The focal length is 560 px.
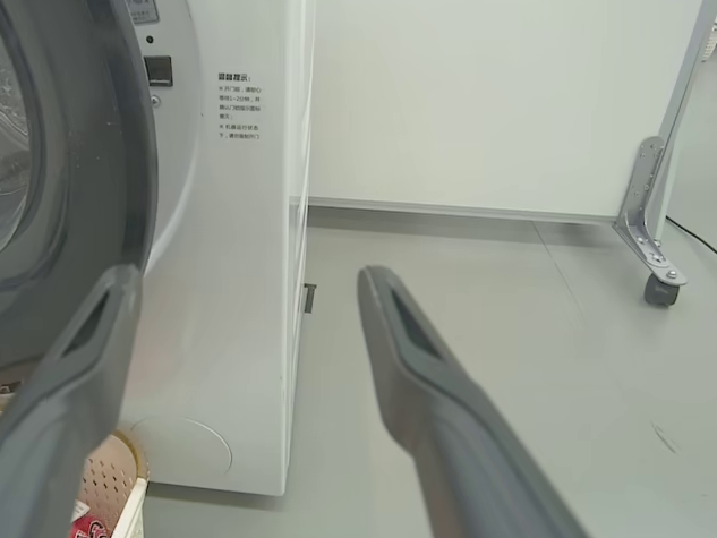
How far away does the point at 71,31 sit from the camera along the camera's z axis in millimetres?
250

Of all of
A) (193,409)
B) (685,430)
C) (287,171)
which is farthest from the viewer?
(685,430)

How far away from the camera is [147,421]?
489 mm

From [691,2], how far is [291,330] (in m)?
0.800

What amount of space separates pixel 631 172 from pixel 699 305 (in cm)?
23.5

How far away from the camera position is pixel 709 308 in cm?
98.1

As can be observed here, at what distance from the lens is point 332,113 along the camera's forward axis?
971mm

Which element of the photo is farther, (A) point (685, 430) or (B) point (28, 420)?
(A) point (685, 430)

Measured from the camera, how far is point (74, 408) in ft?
0.235

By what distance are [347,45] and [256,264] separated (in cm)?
62.6

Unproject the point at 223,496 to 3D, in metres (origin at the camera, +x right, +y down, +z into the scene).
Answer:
(-0.142, 0.244, 0.573)

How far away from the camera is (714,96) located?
7.097 ft

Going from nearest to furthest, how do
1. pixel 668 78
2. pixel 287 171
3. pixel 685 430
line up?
pixel 287 171
pixel 685 430
pixel 668 78

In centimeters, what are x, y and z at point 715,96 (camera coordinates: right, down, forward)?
(117.8, -58.1, 216.4)

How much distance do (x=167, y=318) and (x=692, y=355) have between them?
753mm

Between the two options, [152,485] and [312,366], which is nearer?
[152,485]

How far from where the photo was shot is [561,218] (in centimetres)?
108.1

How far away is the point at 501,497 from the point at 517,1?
3.141ft

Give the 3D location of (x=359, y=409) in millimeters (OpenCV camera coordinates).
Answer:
(-1, 176, 709)

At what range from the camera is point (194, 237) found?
38.9cm

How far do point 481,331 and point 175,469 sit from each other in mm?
510

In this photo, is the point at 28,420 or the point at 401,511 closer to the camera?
the point at 28,420

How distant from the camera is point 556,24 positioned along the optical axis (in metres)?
0.920
